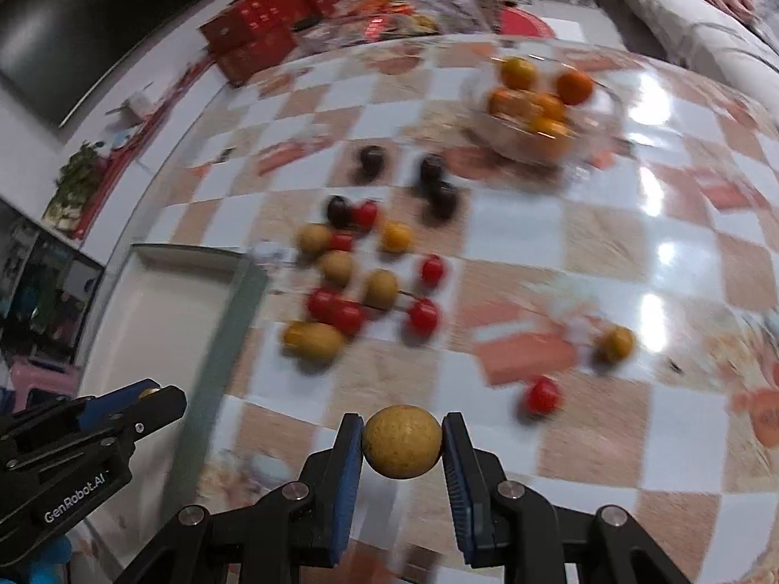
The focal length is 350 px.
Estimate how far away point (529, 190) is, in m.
0.233
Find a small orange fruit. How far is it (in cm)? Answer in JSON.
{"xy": [575, 85], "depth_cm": 19.6}
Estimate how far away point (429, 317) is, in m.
0.202
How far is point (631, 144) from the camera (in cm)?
22.4
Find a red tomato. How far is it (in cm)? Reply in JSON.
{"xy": [543, 396], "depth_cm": 17.1}
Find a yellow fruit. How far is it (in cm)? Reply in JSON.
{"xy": [398, 234], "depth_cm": 22.7}
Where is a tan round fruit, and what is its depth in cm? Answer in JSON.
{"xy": [401, 440], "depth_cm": 10.3}
